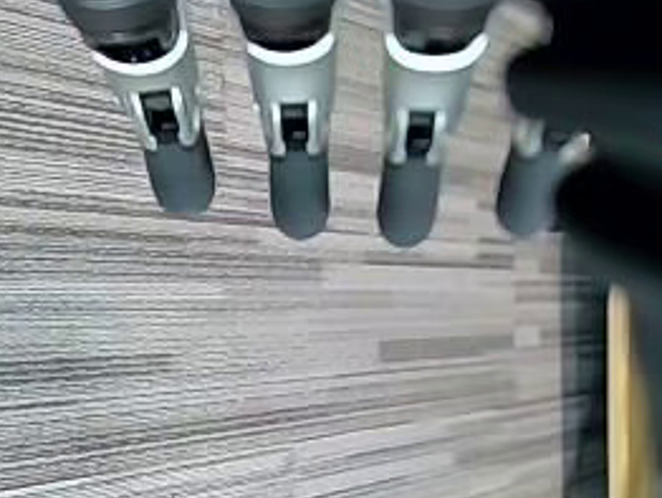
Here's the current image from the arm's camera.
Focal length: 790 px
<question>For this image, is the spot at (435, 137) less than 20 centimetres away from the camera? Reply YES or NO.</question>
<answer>YES.</answer>
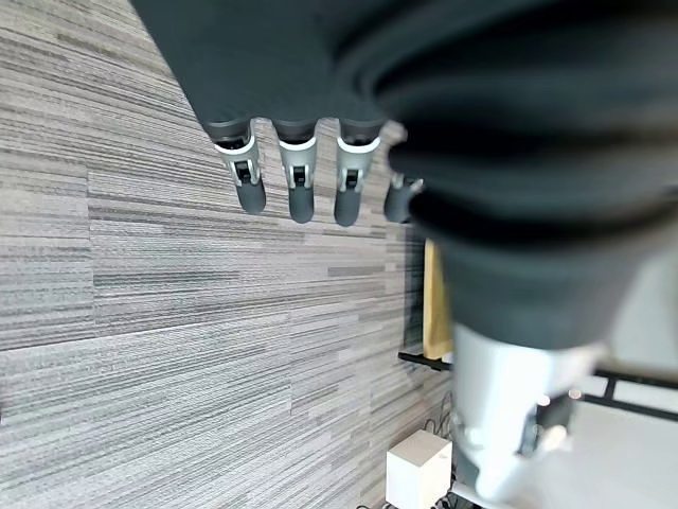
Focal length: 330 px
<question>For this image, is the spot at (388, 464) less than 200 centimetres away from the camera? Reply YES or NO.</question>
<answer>YES.</answer>
